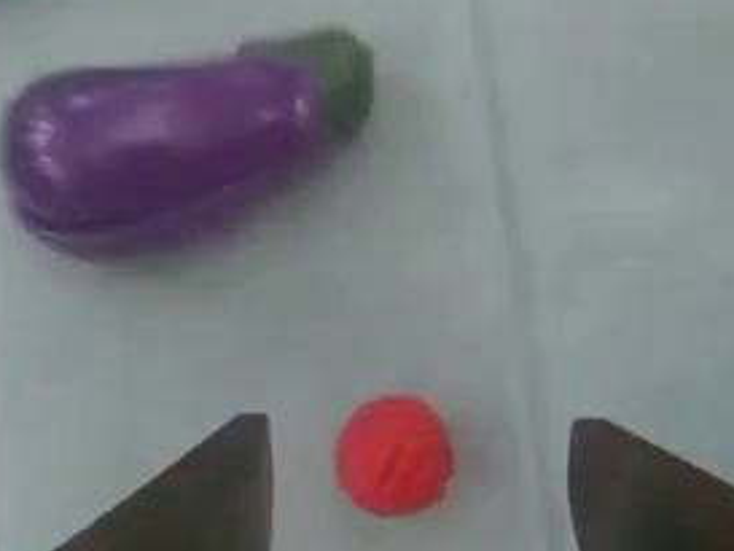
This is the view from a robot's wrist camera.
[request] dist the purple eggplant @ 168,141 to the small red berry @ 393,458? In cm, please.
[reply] 7.0 centimetres
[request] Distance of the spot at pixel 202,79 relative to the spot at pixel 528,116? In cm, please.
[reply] 6.7 centimetres
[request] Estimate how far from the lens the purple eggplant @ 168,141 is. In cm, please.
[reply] 15.6 centimetres
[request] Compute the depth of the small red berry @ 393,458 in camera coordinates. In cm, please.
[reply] 15.8 centimetres
